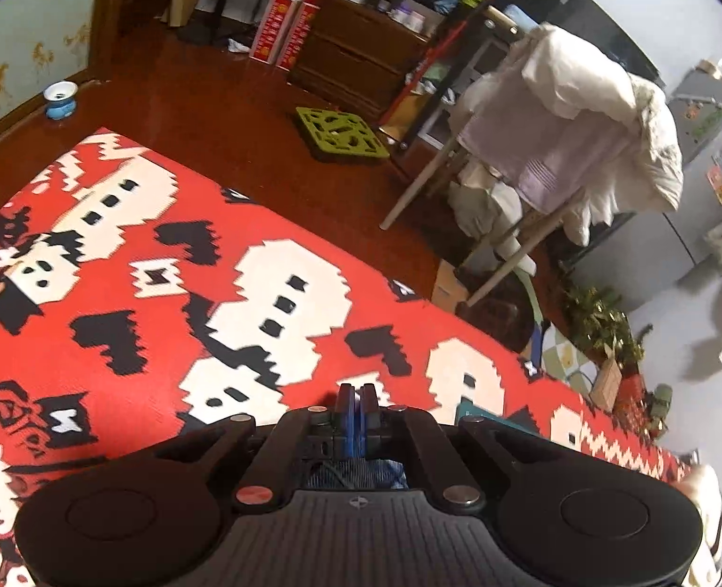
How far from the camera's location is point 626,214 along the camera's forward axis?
1186mm

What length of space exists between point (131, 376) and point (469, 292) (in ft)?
3.47

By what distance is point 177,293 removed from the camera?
0.17 m

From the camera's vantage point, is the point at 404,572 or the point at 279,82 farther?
the point at 279,82

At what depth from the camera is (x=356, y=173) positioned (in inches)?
46.89

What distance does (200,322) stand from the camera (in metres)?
0.16

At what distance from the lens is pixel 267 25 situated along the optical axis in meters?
1.30

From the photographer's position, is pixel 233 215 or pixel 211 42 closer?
pixel 233 215

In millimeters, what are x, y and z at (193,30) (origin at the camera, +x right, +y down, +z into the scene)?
(-918, -1474, 1373)

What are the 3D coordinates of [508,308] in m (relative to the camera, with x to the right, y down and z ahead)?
(0.427, 0.039, 0.957)

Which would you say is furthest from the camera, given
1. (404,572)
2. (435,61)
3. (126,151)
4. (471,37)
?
(435,61)

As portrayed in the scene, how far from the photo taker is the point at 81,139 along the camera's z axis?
761mm

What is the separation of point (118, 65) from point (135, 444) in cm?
172.1

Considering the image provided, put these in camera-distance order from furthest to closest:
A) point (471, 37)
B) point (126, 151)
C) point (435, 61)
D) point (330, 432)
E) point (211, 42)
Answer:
point (211, 42), point (435, 61), point (471, 37), point (126, 151), point (330, 432)

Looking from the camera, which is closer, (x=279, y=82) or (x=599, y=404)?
(x=599, y=404)

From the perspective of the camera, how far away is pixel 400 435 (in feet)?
0.32

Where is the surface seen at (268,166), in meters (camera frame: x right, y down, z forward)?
(-0.288, -0.401, 1.030)

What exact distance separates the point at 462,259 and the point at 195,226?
108.4cm

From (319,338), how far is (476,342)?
123 millimetres

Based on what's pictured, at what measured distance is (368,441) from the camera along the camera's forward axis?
0.10m

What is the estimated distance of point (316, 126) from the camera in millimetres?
1174

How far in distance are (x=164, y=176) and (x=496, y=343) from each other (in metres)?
0.27

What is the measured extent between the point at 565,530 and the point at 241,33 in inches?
86.01
